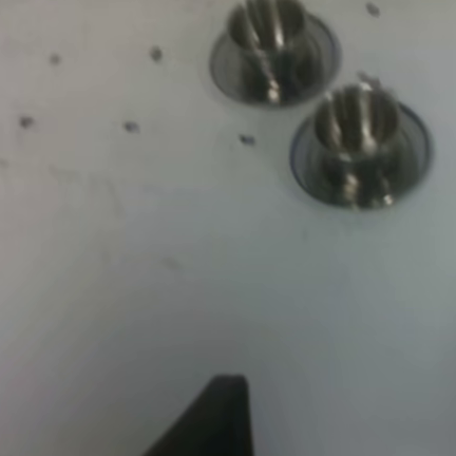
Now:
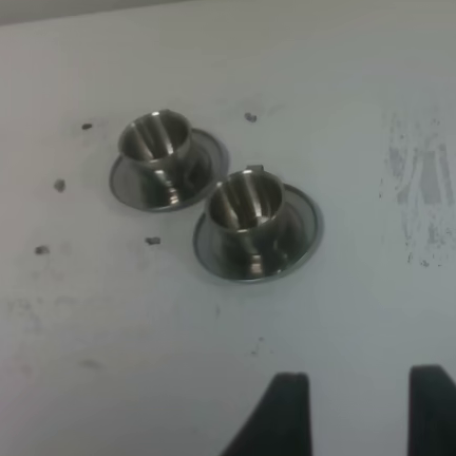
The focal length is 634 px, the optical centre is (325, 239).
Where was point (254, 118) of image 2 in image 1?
[377, 12]
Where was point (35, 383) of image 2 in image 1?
[113, 272]
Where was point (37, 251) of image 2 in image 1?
[126, 127]
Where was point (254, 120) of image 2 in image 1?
[376, 14]
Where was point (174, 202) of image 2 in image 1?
[274, 98]
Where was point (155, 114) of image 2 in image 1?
out of view
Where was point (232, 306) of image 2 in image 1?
[321, 232]
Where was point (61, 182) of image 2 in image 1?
[158, 50]
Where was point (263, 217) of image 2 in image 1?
[370, 139]
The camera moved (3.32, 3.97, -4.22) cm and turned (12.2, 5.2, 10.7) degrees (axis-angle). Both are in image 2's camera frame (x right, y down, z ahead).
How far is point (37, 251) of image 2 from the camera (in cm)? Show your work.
Same point in image 1: (126, 127)
Lens distortion: small
Corrected for the turn = (126, 127) rotated by (-12.2, -5.2, -10.7) degrees = (58, 306)
Parallax in y = 306 − 251 = 55 px
Pixels from centre = 306 − 239 = 67 px
Depth = (focal length × move down − pixels from centre × move ahead) / parallax = (634 × 3.97 − 67 × (-4.22)) / 55 = (2516.98 − (-282.74)) / 55 = 2799.72 / 55 = 50.9 cm
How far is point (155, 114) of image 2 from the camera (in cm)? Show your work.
Same point in image 1: out of view, so can't triangulate
Depth ≈ 51.9 cm
